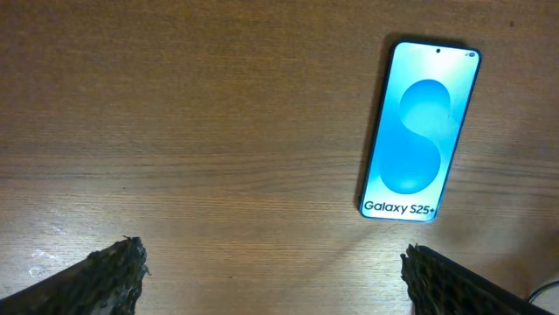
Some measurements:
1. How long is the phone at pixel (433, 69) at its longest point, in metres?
Roughly 0.156 metres.
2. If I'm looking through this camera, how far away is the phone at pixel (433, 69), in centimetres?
23.2 centimetres, roughly.
